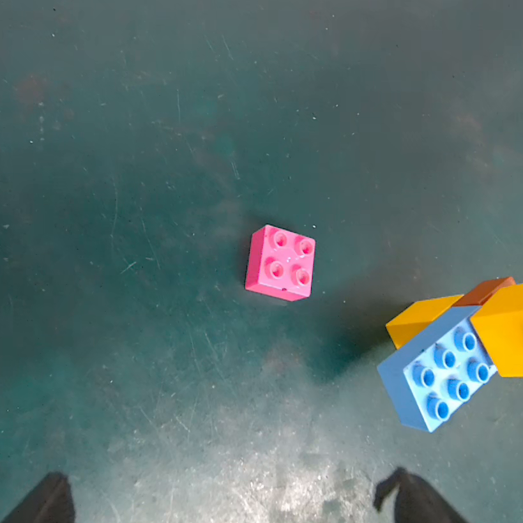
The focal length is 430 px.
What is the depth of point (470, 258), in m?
0.306
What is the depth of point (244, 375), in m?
0.227
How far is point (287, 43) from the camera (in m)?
0.285
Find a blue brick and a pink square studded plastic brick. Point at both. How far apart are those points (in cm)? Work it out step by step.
Blue brick: pixel (431, 372), depth ~ 20.0 cm
Pink square studded plastic brick: pixel (278, 271), depth ~ 22.8 cm
Gap across the image ~ 8.1 cm
Depth gap = 22.8 - 20.0 = 2.8 cm
Straight-line distance = sqrt(gap across the image**2 + depth gap**2) = sqrt(8.1**2 + 2.8**2) = 8.6 cm
